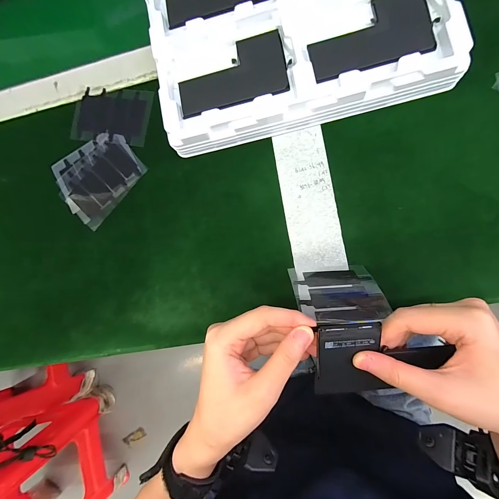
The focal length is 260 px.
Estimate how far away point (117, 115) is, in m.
0.302
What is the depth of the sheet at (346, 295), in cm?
20.0
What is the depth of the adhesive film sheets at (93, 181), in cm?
30.0
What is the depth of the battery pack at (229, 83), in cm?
25.9
